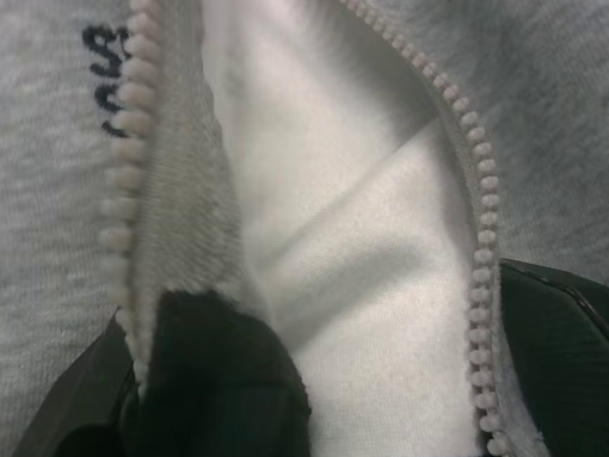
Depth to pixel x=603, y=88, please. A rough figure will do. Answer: About 0.09 m from the camera.
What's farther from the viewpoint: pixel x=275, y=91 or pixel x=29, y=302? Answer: I'd go with pixel x=275, y=91.
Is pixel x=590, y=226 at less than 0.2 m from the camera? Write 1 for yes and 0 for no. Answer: 1
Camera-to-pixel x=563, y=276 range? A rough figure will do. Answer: Depth: 0.08 m.
